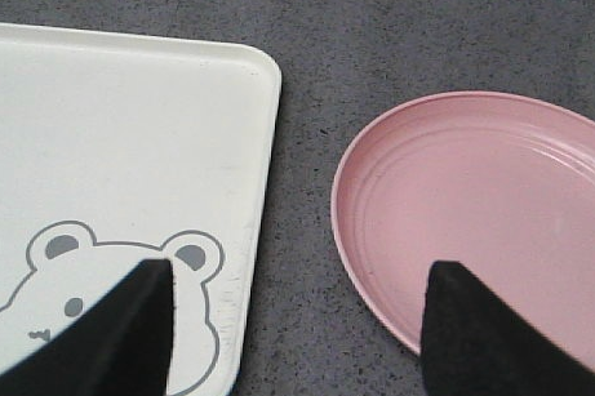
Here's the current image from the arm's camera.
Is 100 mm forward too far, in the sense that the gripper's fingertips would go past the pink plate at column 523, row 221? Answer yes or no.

No.

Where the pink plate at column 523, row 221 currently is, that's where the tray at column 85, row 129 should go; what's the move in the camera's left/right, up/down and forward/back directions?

Right: 262 mm, down: 54 mm and back: 37 mm.

